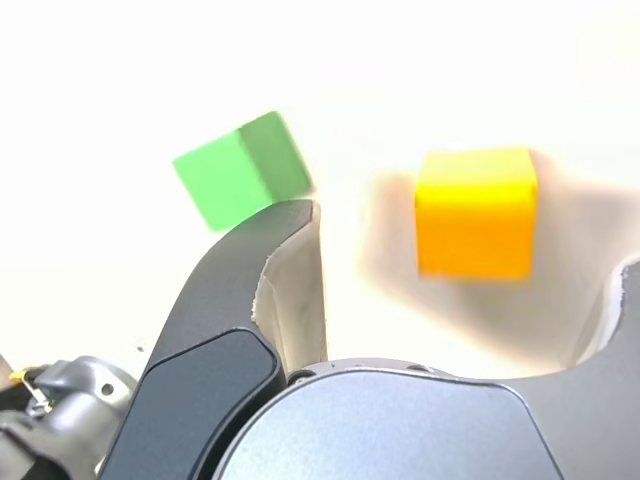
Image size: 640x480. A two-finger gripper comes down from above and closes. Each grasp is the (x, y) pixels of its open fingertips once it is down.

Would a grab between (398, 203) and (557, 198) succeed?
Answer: Yes

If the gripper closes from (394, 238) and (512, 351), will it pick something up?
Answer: No

